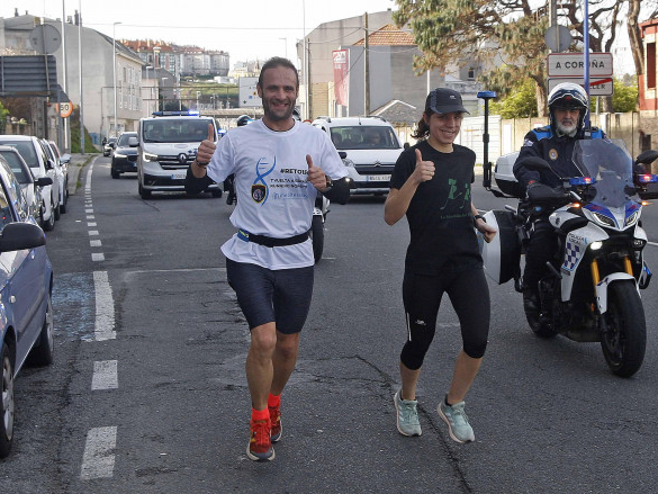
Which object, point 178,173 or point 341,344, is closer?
point 341,344

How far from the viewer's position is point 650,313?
8927 mm

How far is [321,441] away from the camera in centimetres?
538

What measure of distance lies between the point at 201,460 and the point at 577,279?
291cm

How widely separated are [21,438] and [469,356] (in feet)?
7.44

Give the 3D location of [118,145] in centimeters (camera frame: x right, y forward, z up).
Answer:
(-728, 3798, 350)

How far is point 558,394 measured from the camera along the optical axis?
630cm

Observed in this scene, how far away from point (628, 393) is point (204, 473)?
2.68m

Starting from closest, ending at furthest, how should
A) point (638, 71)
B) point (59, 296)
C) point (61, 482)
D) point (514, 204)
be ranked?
point (61, 482), point (59, 296), point (514, 204), point (638, 71)

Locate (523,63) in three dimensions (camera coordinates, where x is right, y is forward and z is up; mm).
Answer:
(7681, 43126, 7237)

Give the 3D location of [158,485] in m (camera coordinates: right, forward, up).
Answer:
(-0.74, 4.73, -1.03)

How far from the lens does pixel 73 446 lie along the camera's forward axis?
5336 mm

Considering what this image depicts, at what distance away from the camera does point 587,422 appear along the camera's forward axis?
223 inches

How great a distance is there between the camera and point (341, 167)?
5.26 m

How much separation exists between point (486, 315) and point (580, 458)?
0.80m

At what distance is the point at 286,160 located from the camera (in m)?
5.11

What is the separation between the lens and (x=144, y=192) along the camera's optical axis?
25.3 metres

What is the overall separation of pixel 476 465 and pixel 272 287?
124 cm

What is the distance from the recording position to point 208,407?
239 inches

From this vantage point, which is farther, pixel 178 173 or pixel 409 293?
pixel 178 173

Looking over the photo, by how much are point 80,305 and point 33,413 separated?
3.82 m

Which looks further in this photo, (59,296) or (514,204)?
(514,204)

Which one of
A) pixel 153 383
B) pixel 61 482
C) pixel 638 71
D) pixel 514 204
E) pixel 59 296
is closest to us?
pixel 61 482
